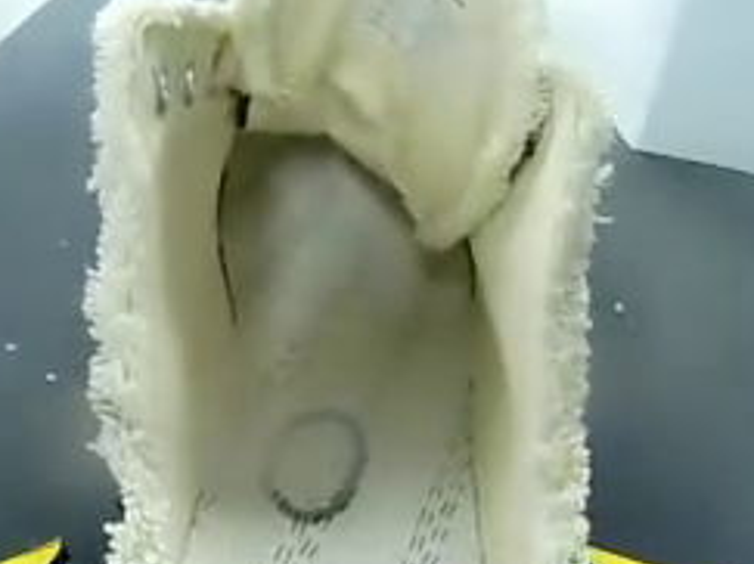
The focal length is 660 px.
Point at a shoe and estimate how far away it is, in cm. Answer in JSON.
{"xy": [336, 370], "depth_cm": 17.0}
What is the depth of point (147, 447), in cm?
9.1
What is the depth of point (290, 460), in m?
0.15
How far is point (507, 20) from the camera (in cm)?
11.5
